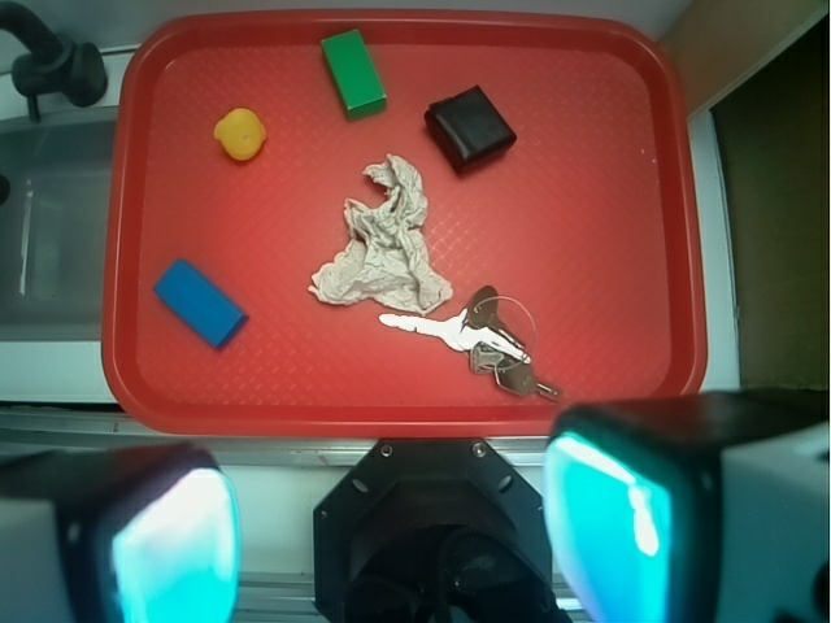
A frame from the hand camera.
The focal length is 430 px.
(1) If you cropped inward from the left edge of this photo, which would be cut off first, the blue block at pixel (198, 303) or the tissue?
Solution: The blue block.
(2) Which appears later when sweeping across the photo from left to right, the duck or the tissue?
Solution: The tissue.
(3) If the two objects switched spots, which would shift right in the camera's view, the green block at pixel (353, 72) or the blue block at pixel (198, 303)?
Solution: The blue block.
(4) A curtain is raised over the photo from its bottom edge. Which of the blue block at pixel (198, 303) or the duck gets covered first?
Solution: The blue block.
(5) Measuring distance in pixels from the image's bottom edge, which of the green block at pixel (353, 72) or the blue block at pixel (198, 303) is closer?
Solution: The blue block.
